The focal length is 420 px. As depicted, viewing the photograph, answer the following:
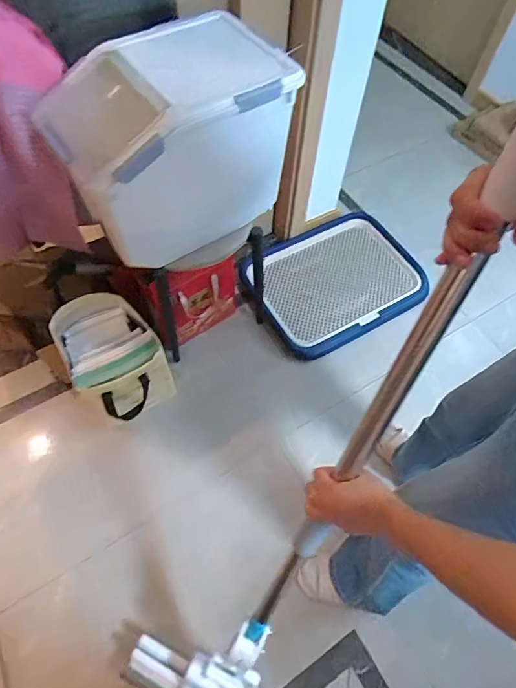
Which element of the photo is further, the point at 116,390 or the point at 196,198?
the point at 116,390

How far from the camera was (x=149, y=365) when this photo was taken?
1001 millimetres

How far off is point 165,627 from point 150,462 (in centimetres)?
39.1

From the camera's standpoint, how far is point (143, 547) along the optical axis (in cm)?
110.6

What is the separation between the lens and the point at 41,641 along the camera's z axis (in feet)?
3.233

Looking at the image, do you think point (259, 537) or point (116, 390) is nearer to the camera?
point (116, 390)

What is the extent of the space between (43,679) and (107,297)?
2.885 ft

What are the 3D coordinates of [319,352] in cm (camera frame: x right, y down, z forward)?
(19.8, 2.7, 135.3)

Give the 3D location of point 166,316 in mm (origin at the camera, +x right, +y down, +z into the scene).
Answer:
(-267, -82, 1221)

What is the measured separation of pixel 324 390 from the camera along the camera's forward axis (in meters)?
1.304

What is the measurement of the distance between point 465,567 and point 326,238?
1.310 metres

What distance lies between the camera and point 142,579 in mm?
1077

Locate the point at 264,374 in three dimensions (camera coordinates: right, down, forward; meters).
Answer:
(0.020, 0.093, 1.314)

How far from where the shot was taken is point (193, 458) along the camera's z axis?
3.915 ft

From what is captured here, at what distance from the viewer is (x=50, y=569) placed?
3.438 feet

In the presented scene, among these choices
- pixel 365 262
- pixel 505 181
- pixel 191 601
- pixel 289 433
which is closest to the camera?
pixel 505 181

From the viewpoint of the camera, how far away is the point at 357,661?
1.012 meters

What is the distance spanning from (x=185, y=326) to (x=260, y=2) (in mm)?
836

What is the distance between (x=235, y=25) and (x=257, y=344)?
34.33 inches

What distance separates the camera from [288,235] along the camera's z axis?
61.94 inches

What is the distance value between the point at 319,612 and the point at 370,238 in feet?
3.894

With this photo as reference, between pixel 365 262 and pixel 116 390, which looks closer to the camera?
pixel 116 390

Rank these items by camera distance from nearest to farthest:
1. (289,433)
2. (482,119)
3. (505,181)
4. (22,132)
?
1. (505,181)
2. (22,132)
3. (289,433)
4. (482,119)
